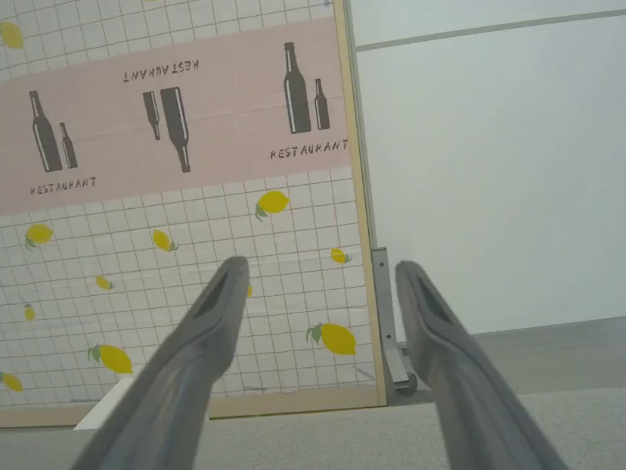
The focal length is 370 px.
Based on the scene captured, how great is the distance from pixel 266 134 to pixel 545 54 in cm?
72.2

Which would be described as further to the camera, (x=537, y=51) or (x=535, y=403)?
(x=537, y=51)

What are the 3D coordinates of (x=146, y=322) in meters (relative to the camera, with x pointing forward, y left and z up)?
(0.946, 0.424, -0.225)

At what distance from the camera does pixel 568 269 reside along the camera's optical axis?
102.6 centimetres

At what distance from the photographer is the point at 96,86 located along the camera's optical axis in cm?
82.3

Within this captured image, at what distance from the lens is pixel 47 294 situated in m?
0.949

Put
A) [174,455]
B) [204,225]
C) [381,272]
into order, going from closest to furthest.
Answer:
[174,455]
[204,225]
[381,272]

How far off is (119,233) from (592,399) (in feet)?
3.070

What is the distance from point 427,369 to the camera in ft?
0.277

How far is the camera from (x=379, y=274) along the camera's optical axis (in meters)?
1.039

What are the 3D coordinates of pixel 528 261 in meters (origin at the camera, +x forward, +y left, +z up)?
(1.029, -0.591, -0.073)

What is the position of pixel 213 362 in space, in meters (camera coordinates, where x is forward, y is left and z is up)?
(0.082, 0.022, -0.028)

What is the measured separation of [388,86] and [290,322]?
2.117ft

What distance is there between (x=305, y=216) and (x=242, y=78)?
0.329 m

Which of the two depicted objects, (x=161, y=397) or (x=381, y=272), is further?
(x=381, y=272)

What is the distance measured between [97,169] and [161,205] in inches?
6.70

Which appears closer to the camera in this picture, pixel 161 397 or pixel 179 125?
pixel 161 397

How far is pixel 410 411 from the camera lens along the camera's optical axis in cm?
42.1

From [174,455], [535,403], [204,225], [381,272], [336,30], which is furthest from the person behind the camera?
[381,272]

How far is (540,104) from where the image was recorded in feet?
3.097

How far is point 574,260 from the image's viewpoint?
1019 millimetres

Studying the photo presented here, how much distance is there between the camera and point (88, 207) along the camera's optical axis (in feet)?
2.913

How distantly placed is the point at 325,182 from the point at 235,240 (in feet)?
0.824
